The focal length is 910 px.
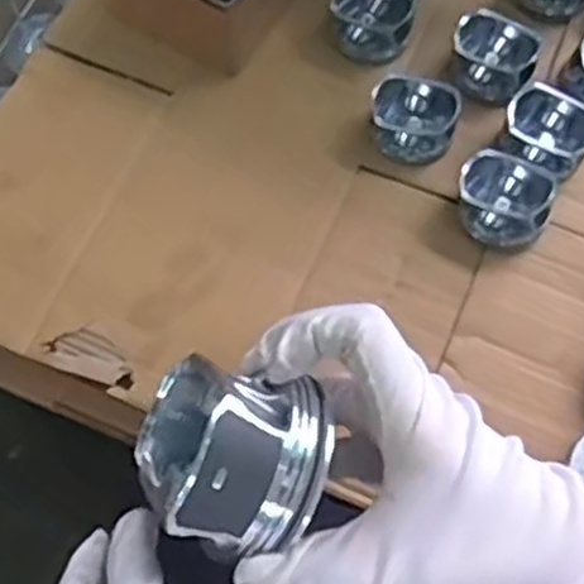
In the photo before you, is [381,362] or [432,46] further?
[432,46]

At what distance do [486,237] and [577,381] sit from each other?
5.46 inches

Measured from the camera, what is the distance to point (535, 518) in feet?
1.019

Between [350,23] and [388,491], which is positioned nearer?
[388,491]

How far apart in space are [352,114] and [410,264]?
0.155 meters

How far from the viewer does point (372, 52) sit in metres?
0.846

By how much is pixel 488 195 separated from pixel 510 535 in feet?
1.676

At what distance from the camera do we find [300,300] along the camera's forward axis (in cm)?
78.5

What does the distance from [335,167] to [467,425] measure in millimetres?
518

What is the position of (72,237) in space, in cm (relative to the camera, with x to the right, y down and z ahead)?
(-18.6, -4.7, 76.8)

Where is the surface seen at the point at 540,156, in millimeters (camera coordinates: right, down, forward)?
(210, -115, 778)

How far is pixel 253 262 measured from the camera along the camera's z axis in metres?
0.788

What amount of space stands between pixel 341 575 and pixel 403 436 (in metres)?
0.051

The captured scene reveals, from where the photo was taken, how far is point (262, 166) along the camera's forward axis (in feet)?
2.643

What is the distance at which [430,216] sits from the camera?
0.796 meters

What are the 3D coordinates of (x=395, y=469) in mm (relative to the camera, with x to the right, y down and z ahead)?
(35, 61, 313)

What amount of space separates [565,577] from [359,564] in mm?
68

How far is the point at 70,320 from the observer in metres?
0.760

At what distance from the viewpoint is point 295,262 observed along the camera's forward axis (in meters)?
0.790

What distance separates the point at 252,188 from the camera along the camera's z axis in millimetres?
800

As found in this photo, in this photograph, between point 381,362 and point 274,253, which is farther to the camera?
point 274,253
